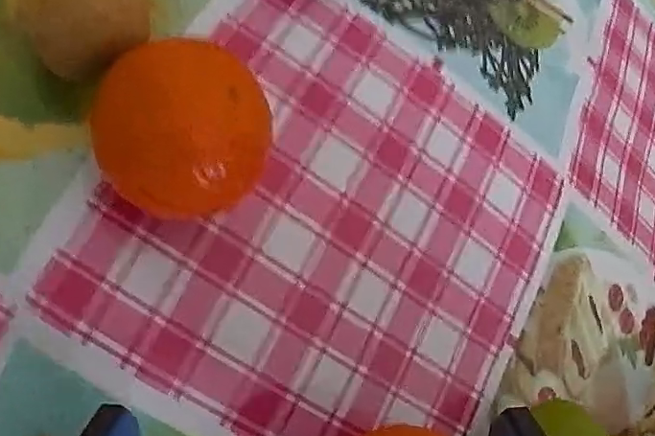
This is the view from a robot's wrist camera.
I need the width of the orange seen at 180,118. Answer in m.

About 0.039 m.

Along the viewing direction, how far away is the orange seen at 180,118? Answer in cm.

About 11.3 cm.

